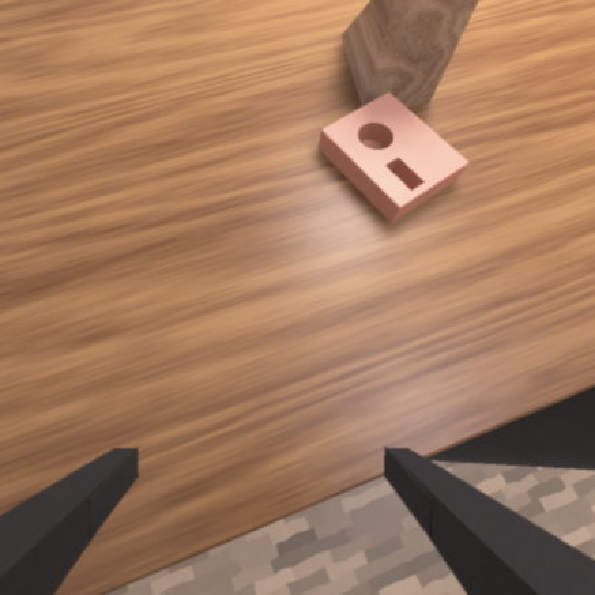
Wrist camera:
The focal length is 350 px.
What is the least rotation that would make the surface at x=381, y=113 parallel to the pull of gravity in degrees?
90°
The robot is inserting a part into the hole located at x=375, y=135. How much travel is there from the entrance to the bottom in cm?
1.6cm
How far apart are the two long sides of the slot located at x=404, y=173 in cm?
1.4cm
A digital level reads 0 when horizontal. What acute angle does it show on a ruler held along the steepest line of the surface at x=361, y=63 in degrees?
90°
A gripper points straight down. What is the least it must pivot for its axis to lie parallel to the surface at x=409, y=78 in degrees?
0°
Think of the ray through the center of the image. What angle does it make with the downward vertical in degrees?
25°
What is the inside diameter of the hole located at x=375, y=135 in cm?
2.7cm
